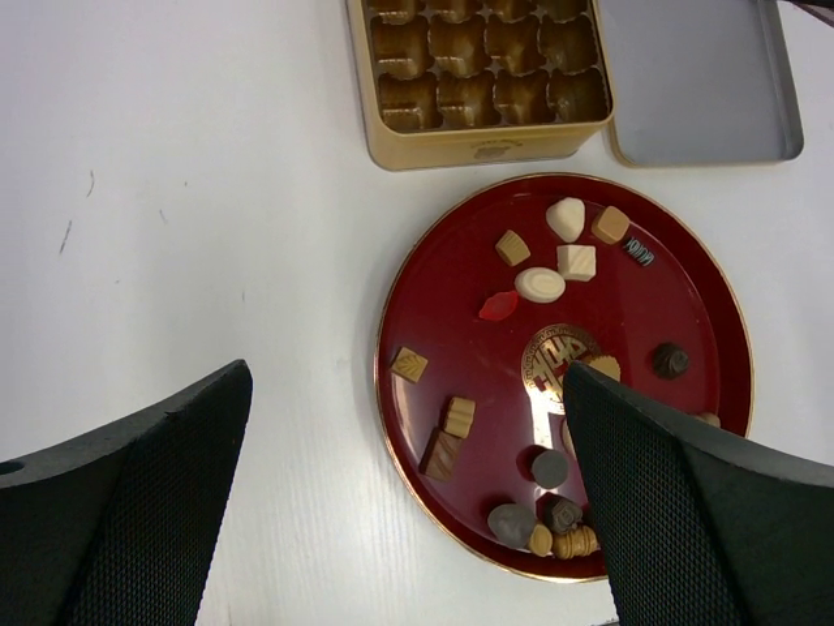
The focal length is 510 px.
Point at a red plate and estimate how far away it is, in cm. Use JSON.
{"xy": [635, 307], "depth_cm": 41.5}
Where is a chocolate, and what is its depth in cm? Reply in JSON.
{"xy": [670, 361], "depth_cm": 39.9}
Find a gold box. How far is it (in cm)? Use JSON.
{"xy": [471, 81], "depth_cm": 38.1}
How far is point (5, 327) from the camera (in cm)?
33.6
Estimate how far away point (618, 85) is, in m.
0.443
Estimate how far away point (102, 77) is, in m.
0.367
